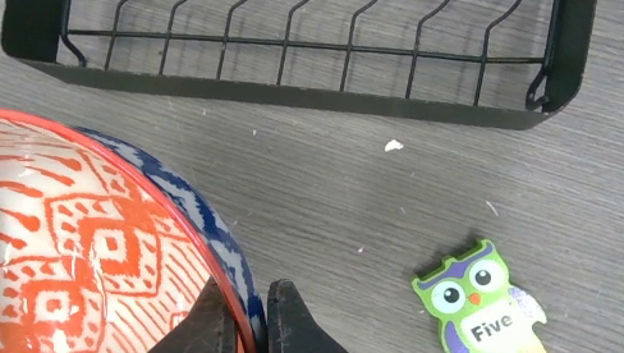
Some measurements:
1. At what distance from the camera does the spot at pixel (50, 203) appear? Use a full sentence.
The distance between the lens and the spot at pixel (50, 203) is 6.1 inches.
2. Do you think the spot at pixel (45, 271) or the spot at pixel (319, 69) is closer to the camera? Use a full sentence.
In this photo, of the spot at pixel (45, 271) and the spot at pixel (319, 69), the one closer to the camera is the spot at pixel (45, 271).
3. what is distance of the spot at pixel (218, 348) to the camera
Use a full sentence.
The spot at pixel (218, 348) has a depth from the camera of 3.6 inches.
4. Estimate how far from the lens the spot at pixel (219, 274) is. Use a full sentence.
The spot at pixel (219, 274) lies at roughly 4.0 inches from the camera.
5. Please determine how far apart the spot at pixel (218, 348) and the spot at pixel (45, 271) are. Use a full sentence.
A straight line from the spot at pixel (218, 348) to the spot at pixel (45, 271) would be 3.9 inches long.
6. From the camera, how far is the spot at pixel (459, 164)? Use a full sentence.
The camera depth at the spot at pixel (459, 164) is 12.7 inches.
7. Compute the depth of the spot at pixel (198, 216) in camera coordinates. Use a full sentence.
The image puts the spot at pixel (198, 216) at a depth of 4.2 inches.
